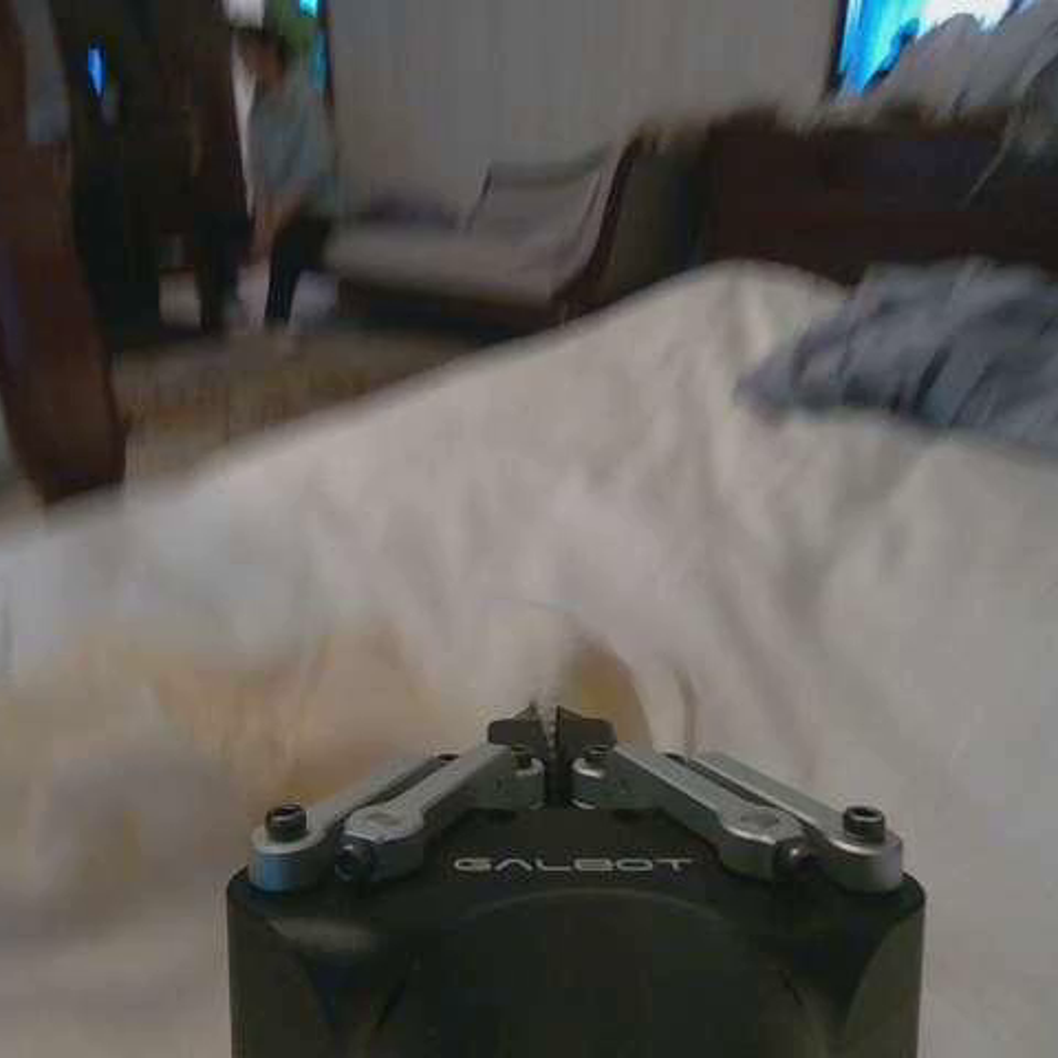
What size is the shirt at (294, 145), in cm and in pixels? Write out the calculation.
True span ≈ 44.7 cm
Edges: (294, 76), (294, 195)
Span in the image = 195 - 76 = 119 px
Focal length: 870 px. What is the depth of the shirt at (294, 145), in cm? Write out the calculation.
Distance from the camera = focal length × true span / span in the image = 870 × 44.7 / 119 = 326.8 cm
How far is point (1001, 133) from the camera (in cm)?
234.6
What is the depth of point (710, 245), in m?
2.932
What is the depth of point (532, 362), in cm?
101.5
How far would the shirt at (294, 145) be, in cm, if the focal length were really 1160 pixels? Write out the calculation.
Distance from the camera = focal length × true span / span in the image = 1160 × 44.7 / 119 = 435.7 cm
